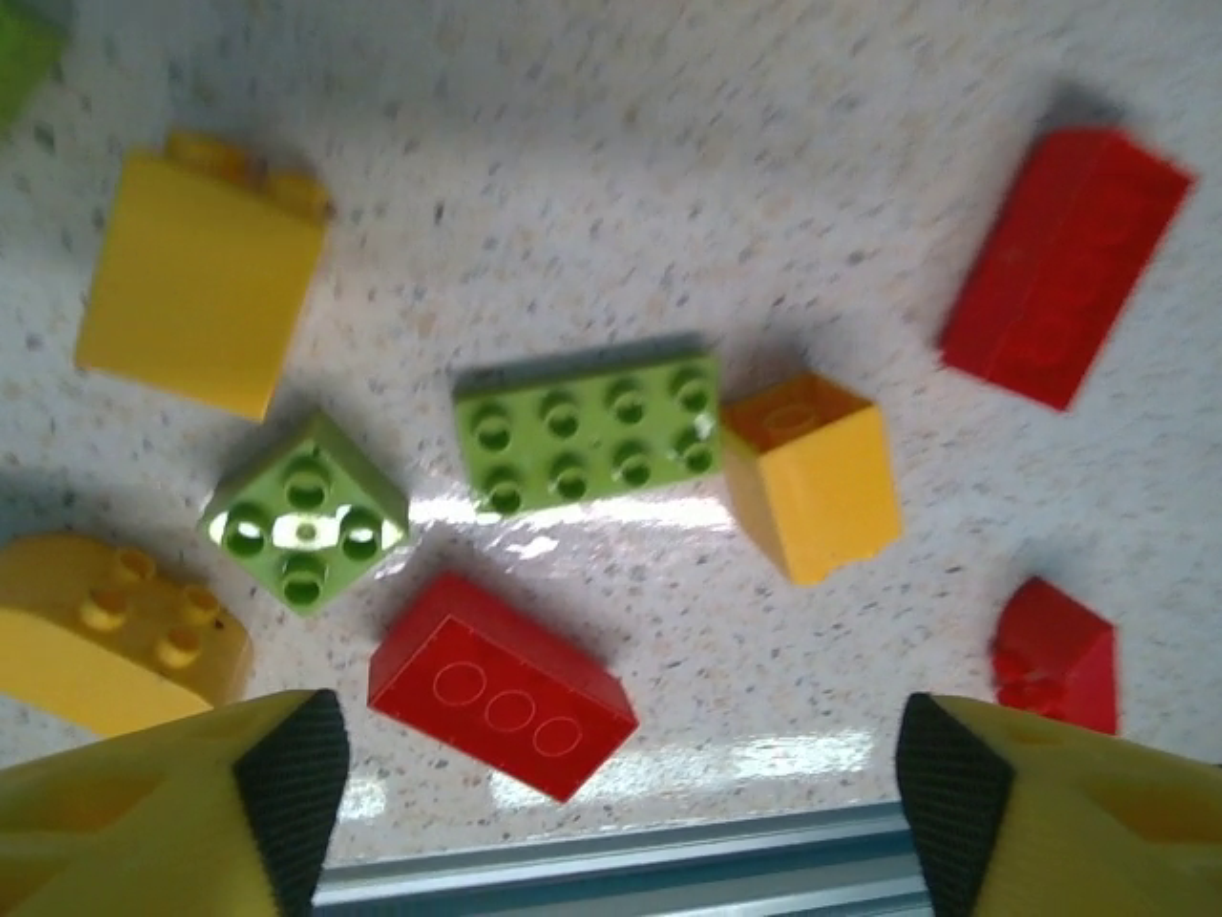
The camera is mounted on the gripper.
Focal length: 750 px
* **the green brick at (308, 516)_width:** 3 cm
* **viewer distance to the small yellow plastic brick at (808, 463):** 17 cm
